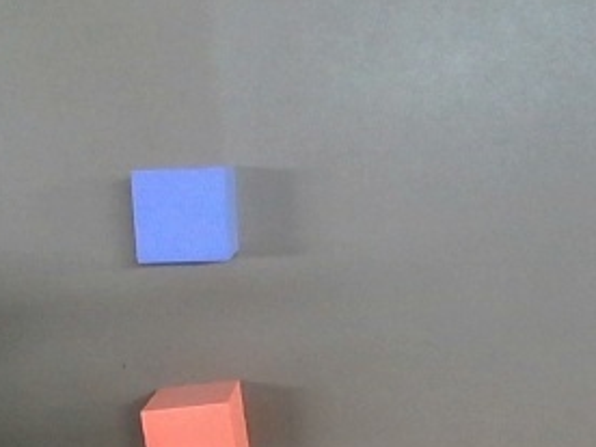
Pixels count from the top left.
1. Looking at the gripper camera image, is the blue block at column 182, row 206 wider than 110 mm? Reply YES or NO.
NO
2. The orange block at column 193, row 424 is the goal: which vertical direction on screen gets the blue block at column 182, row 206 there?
Down
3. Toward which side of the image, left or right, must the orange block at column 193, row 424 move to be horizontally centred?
Right
